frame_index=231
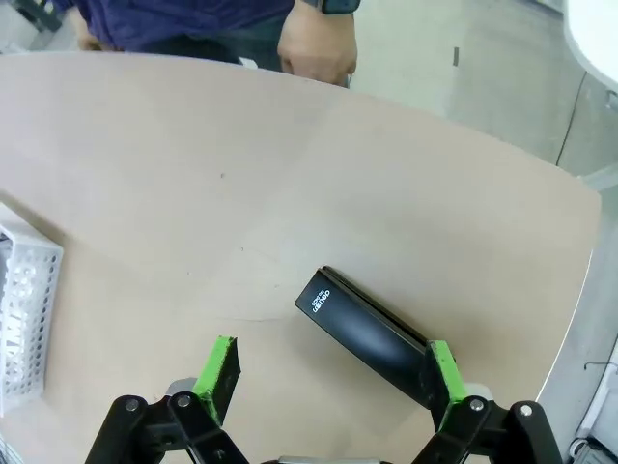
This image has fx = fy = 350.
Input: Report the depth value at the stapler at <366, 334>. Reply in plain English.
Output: The stapler at <366, 334> sits about 8.1 inches away.
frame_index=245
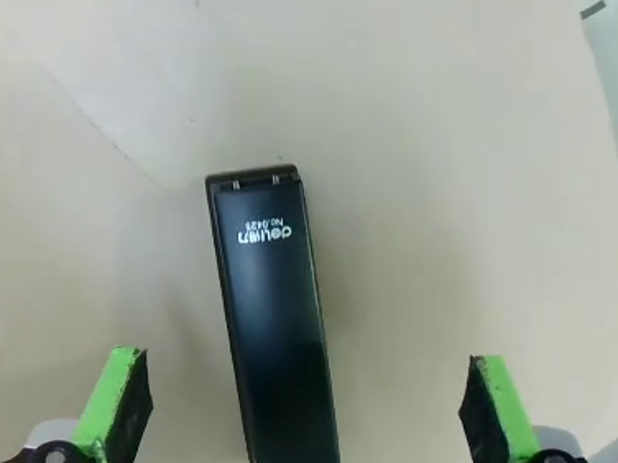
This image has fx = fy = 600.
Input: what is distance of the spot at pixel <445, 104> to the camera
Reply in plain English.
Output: About 8.7 inches.
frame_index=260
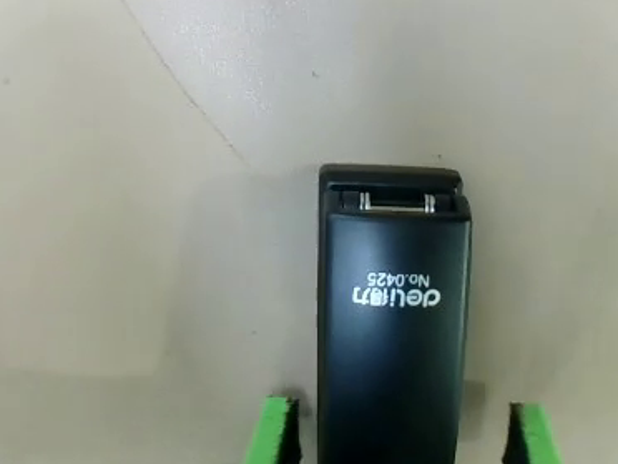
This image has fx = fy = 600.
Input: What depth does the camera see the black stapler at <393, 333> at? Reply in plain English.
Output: About 4.5 inches from the camera.
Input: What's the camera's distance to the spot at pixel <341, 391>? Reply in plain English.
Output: 4.6 inches.
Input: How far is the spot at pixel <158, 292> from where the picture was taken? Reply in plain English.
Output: Estimated at 6.0 inches.
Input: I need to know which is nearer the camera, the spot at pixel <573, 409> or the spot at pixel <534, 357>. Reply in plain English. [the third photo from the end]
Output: That would be the spot at pixel <534, 357>.
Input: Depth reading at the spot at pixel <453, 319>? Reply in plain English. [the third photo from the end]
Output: I'd estimate 9.2 inches.
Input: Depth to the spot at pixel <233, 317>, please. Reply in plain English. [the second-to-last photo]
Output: Roughly 7.2 inches from the viewpoint.
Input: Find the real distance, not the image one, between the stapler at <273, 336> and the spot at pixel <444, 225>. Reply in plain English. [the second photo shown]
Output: Looks like 3.5 inches.
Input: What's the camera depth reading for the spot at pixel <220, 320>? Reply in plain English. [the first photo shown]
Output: About 10.5 inches from the camera.
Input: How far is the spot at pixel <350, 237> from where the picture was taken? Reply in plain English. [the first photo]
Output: The spot at pixel <350, 237> sits about 10.0 inches away.
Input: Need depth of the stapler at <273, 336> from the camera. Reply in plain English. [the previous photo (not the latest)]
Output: Around 7.2 inches.
